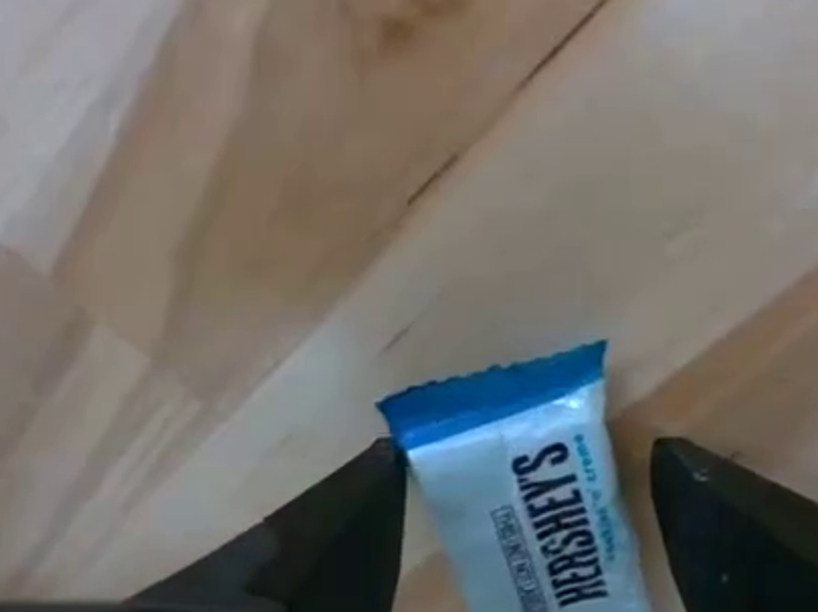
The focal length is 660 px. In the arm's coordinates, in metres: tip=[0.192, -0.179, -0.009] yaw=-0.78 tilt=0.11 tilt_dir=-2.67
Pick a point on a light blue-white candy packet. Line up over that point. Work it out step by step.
Light blue-white candy packet: at (534, 558)
Spot straight below the gripper: (534, 465)
Gap right in the picture ≈ 0.000 m
Gap up in the picture ≈ -0.008 m
Picture right, in the arm's axes = (cos(yaw), sin(yaw)) = (cos(-0.78), sin(-0.78)) = (0.711, -0.703)
Picture up, in the arm's axes = (-sin(yaw), cos(yaw)) = (0.703, 0.711)
Move = gap right × picture right + gap up × picture up = 0.000 × (0.711, -0.703) + (-0.008) × (0.703, 0.711) = (-0.006, -0.006) m
Target = tip + move = (0.192, -0.179) + (-0.006, -0.006) = (0.186, -0.185) m
Distance to move = √((-0.006)² + (-0.006)²) = 0.008 m
Lined up before the move (within 0.02 m)? 0.008 < 0.02, so yes
